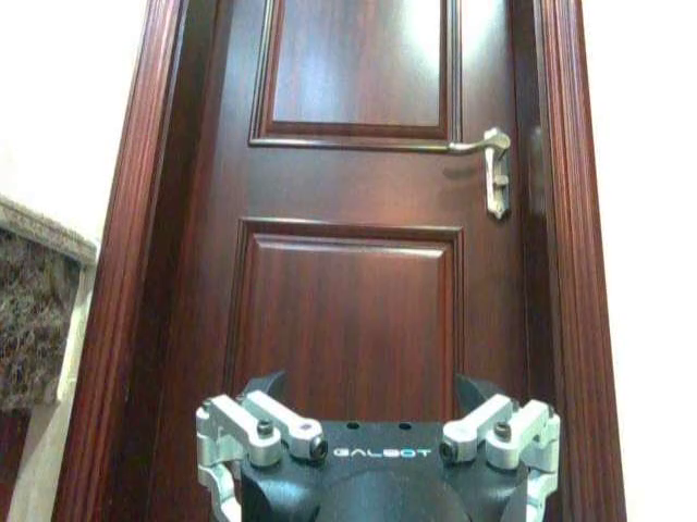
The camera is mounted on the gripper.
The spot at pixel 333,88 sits 77.2 cm from the camera.
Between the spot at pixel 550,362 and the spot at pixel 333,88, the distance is 58.6 cm.
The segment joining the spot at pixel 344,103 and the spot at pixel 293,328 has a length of 37.7 cm.
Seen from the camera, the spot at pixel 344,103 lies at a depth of 76.3 cm.
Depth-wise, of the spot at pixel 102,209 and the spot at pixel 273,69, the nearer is the spot at pixel 102,209.
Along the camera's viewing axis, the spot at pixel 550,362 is 58.0 cm out.
